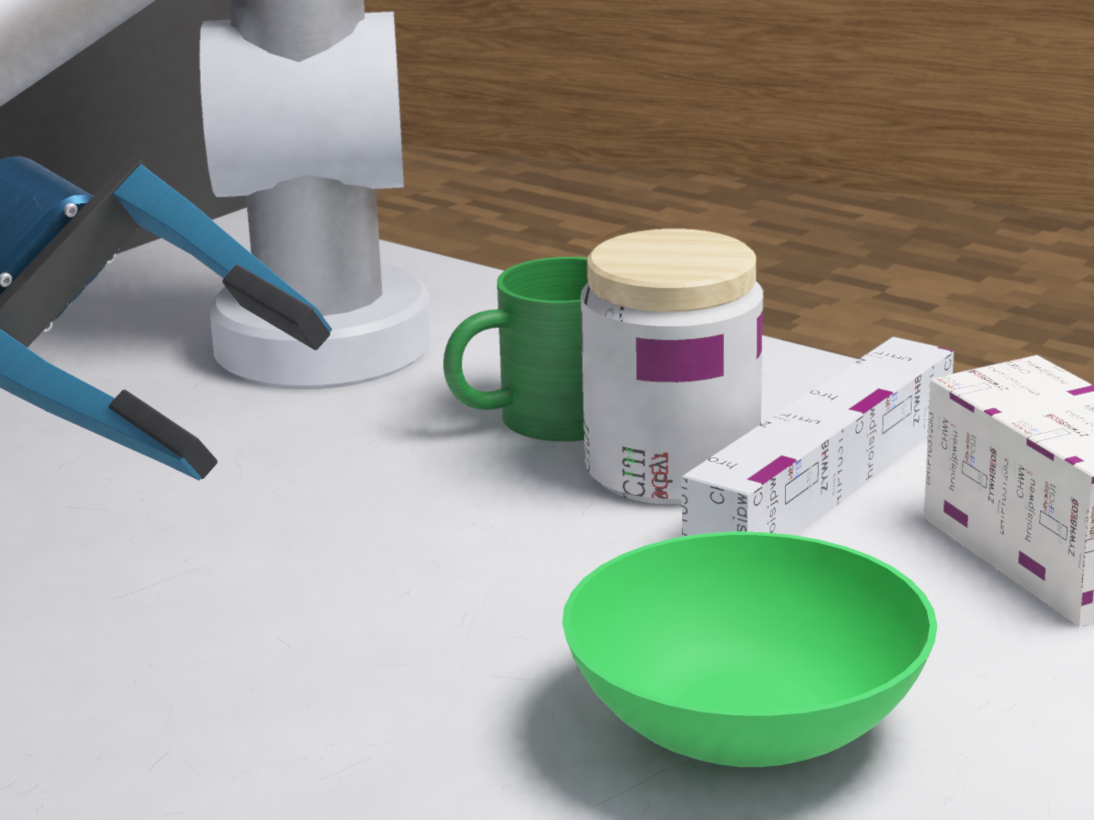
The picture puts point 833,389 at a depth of 41.7 inches.
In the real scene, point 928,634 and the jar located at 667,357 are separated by 9.1 inches, point to point.
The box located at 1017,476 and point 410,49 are 119.0 inches apart.
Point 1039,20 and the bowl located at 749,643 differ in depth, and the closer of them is the bowl located at 749,643.
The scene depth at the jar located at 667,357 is 39.4 inches.
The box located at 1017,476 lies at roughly 36.8 inches from the camera.
